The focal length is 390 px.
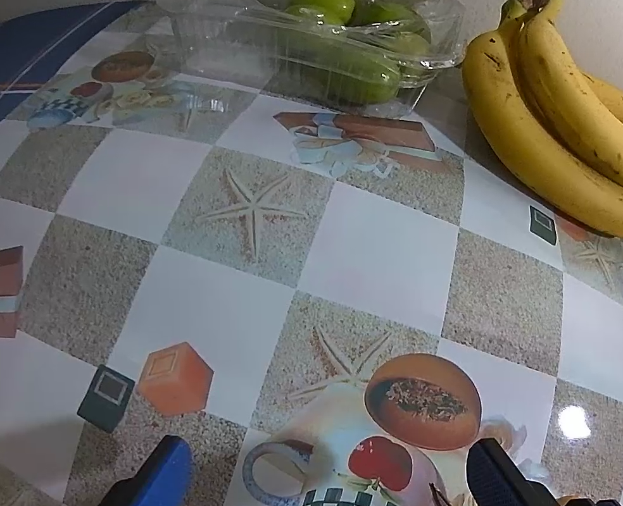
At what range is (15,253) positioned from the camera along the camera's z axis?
0.163m

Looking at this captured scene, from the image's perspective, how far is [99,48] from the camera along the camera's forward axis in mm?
262

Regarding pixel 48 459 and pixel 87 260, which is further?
pixel 87 260

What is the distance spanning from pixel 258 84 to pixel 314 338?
17.4 centimetres

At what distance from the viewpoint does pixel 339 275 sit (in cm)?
17.3

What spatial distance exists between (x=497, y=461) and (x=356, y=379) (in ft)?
0.243

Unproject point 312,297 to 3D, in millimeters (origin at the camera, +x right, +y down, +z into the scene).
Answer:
(0, 19, 167)

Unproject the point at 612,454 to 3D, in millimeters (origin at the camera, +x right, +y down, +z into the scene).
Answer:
(161, 97, 139)

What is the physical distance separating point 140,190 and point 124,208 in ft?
0.042

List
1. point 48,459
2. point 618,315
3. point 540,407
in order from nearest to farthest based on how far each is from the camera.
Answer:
point 48,459 → point 540,407 → point 618,315

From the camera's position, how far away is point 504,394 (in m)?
0.152

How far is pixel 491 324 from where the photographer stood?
16.8cm

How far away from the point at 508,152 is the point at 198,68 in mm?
209

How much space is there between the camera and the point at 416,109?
245mm

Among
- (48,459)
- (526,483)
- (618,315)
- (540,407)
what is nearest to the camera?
(526,483)

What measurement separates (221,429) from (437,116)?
229 millimetres

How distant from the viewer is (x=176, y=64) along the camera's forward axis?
0.816 ft

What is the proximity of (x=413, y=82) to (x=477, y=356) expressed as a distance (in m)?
0.152

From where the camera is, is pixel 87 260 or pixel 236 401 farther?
pixel 87 260

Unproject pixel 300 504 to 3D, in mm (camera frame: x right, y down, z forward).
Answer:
(-5, 94, 125)

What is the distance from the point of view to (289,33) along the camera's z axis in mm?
201

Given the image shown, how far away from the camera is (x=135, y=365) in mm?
145

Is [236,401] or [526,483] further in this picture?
[236,401]
